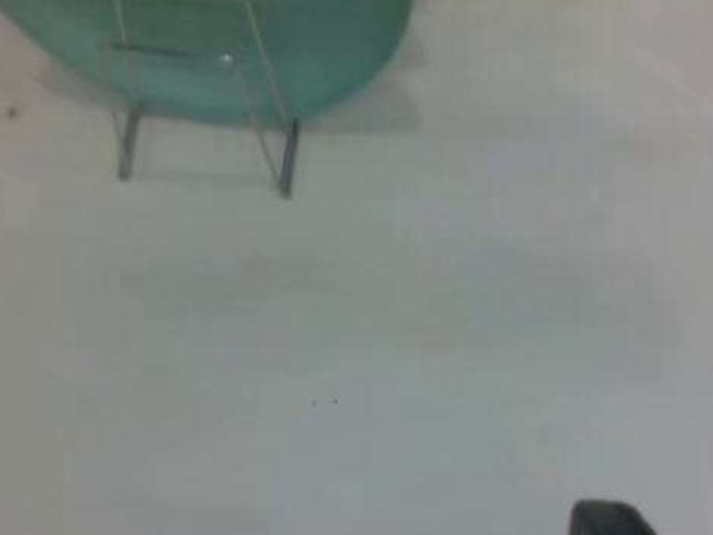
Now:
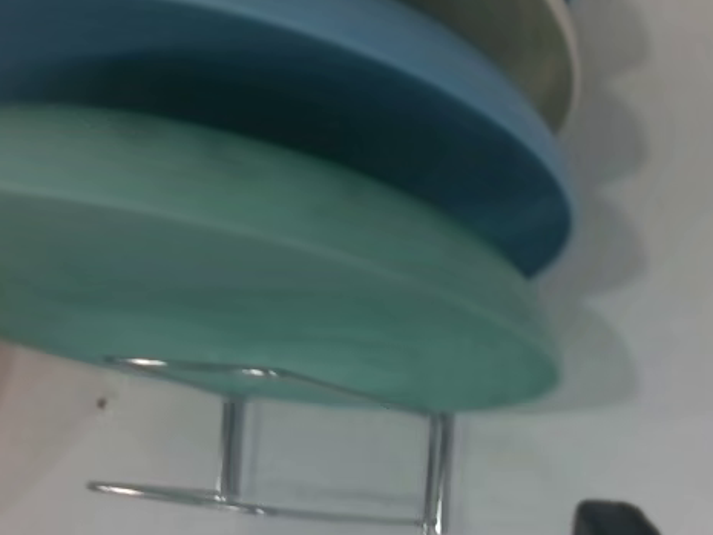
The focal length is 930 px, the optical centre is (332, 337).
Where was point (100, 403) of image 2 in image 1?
[10, 113]
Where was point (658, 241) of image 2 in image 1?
[436, 40]
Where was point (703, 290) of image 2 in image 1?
[461, 68]
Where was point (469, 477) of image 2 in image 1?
[308, 168]
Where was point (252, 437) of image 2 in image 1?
[142, 139]
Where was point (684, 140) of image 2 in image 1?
out of view
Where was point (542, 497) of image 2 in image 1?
[356, 180]
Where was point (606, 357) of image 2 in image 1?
[402, 102]
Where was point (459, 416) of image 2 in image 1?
[303, 131]
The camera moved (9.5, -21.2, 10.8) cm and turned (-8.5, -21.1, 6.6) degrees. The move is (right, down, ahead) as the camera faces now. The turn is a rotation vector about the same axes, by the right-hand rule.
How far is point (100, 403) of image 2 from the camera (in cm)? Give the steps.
Match in image 1: (10, 113)
Lens distortion: small
Without the rotation = (10, 113) rotated by (8.5, 21.1, -6.6) degrees = (328, -3)
Disparity in y = -3 − 403 = -406 px
Pixels from centre = -3 − 337 = -340 px
Depth = (focal length × move down − pixels from centre × move ahead) ÷ disparity = (930 × (-21.2) − (-340) × 10.8) ÷ (-406) = (-19716 − (-3672)) ÷ (-406) = -16044 ÷ (-406) = 39.5 cm
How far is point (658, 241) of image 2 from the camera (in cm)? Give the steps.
Match in image 1: (436, 40)
Lens distortion: small
Without the rotation = (436, 40) rotated by (8.5, 21.1, -6.6) degrees = (783, -202)
Disparity in y = -202 − 241 = -443 px
Pixels from centre = -202 − 337 = -539 px
Depth = (focal length × move down − pixels from centre × move ahead) ÷ disparity = (930 × (-21.2) − (-539) × 10.8) ÷ (-443) = (-19716 − (-5821.2)) ÷ (-443) = -13894.8 ÷ (-443) = 31.4 cm
